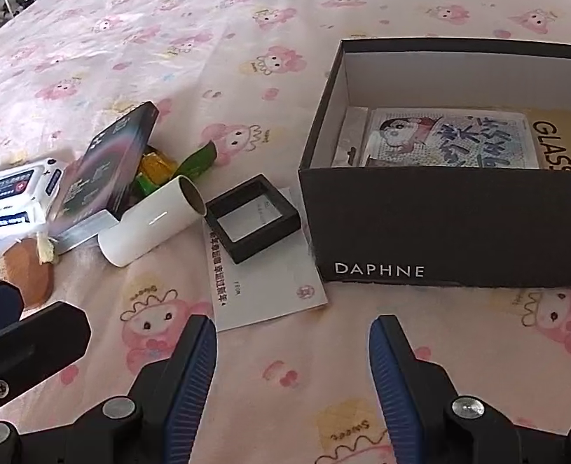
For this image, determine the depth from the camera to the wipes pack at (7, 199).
430 millimetres

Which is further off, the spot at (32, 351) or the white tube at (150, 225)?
the white tube at (150, 225)

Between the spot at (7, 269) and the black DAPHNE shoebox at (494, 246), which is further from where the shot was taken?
the spot at (7, 269)

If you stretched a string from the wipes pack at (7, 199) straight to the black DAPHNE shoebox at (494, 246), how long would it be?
500 millimetres

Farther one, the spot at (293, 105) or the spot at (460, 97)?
the spot at (293, 105)

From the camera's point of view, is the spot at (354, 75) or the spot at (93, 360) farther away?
the spot at (354, 75)

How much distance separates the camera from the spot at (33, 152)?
516 millimetres

